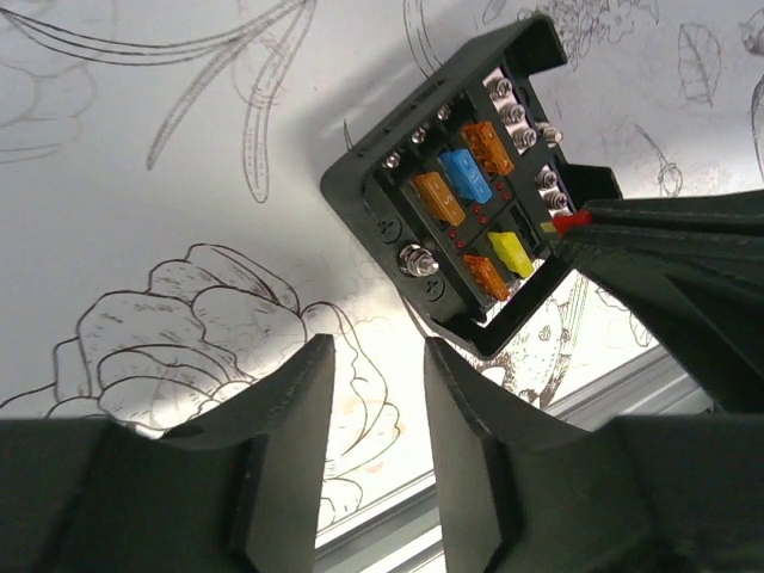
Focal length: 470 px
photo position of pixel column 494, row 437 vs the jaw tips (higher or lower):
lower
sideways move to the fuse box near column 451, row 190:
right by 1.1 in
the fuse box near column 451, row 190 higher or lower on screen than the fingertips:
higher
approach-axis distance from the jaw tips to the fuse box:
1.6 in
